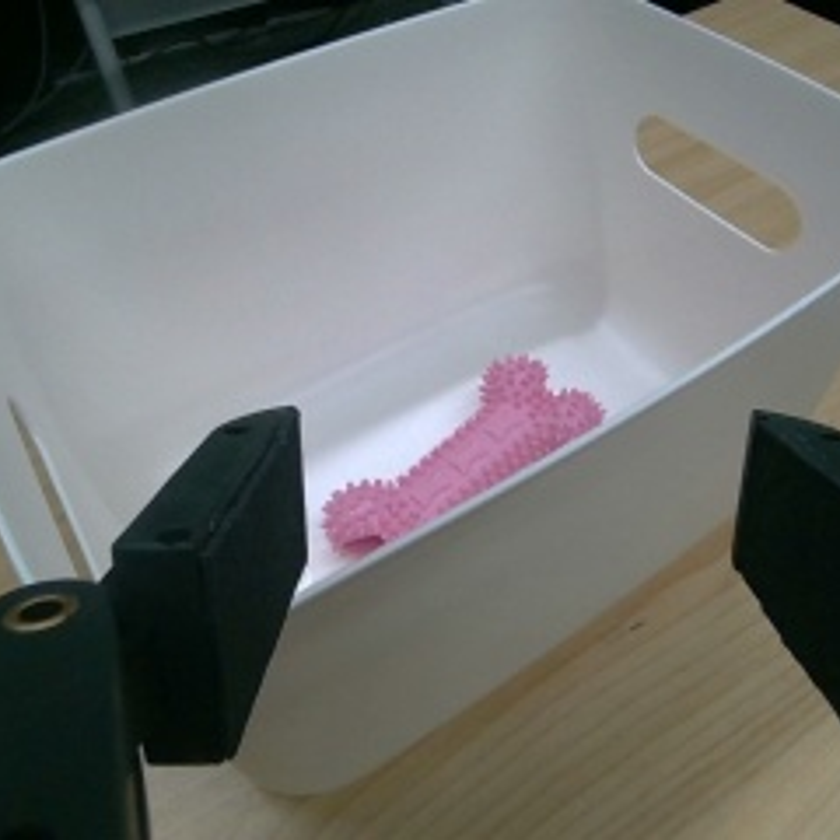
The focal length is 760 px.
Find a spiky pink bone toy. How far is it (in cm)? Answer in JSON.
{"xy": [526, 421], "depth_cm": 30.1}
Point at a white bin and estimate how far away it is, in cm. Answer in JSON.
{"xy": [379, 218], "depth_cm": 32.1}
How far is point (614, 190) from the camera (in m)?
0.336
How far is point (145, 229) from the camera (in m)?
0.264
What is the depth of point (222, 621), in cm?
7.2
